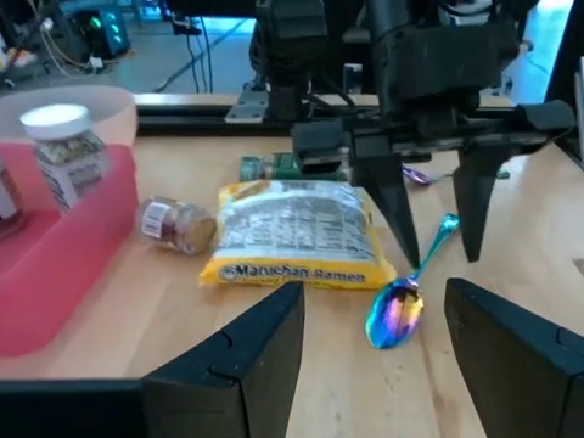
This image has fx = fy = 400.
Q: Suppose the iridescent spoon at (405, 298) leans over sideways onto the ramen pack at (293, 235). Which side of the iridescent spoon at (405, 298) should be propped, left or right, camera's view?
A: left
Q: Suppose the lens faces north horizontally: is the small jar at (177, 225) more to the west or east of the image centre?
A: west
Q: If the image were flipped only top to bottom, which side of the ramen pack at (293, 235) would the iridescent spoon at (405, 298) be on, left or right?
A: right
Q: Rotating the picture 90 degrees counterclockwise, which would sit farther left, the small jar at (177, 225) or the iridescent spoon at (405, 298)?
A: the small jar
